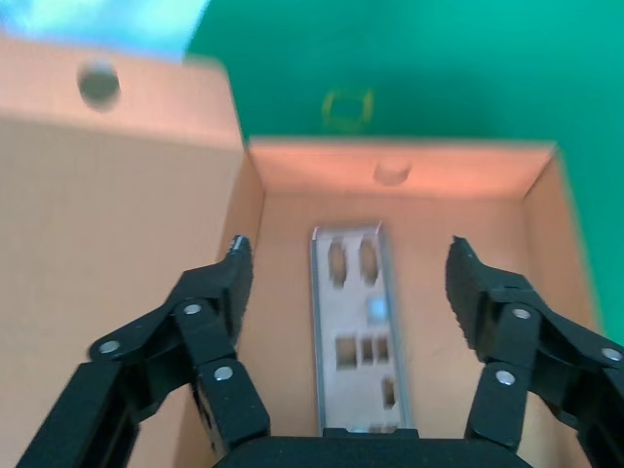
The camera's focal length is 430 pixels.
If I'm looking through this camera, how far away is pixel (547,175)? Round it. 23 centimeters
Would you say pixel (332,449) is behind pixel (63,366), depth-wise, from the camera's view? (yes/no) No
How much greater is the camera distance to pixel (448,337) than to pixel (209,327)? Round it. 11 centimeters
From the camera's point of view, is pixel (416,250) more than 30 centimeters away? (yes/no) No
